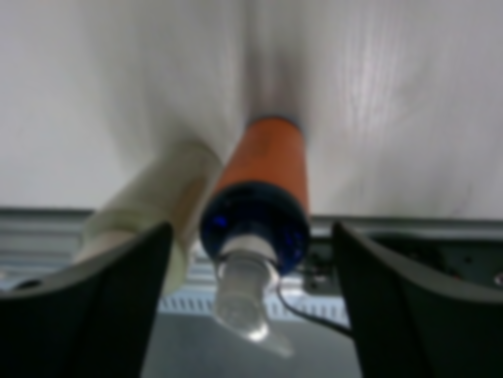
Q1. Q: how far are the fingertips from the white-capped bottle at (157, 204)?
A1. 6.6 cm.

